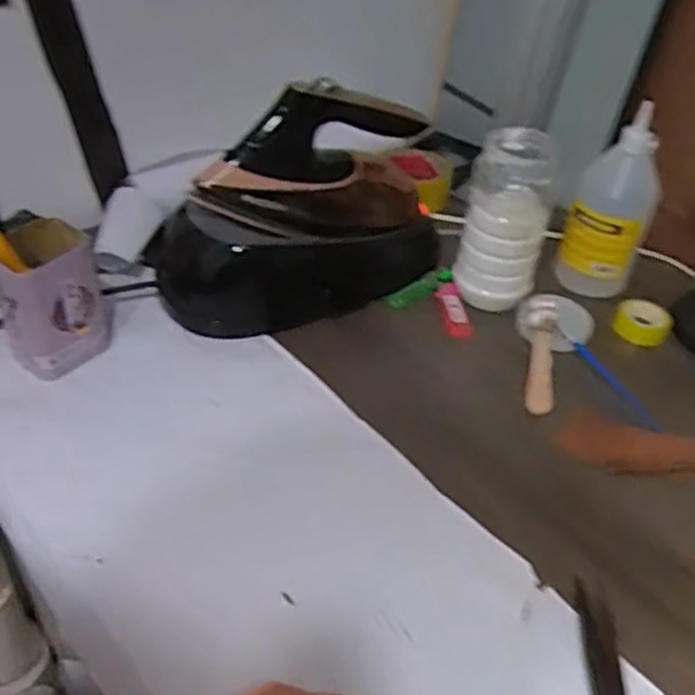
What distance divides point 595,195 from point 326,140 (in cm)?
27.1

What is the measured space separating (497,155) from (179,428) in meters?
0.373

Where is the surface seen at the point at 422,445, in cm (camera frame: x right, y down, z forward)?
(6.3, 8.2, 62.0)

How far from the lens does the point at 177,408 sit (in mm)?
613

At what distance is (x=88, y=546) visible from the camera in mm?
520

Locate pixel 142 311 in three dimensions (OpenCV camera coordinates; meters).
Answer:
(-0.196, -0.034, 0.707)

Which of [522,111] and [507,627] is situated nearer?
[507,627]

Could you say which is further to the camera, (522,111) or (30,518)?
(522,111)

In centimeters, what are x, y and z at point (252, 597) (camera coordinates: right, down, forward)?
(-6.4, 16.9, 50.1)

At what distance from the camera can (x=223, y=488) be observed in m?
0.547

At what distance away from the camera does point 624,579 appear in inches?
20.83

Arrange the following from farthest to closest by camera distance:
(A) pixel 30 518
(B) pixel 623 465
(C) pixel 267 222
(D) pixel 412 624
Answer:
(C) pixel 267 222
(B) pixel 623 465
(A) pixel 30 518
(D) pixel 412 624

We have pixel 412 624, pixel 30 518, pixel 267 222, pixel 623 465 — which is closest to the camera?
pixel 412 624

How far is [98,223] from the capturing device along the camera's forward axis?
2.789ft

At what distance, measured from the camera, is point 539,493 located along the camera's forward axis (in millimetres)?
583

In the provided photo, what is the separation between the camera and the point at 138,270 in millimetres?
718

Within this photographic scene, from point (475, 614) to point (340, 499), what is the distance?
12.2 cm

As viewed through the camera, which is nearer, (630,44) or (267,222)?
(267,222)

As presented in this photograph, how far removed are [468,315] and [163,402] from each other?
12.18 inches

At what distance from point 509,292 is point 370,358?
160mm

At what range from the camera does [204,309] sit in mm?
695

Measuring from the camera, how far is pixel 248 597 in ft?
1.644

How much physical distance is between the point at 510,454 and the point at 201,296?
315 millimetres
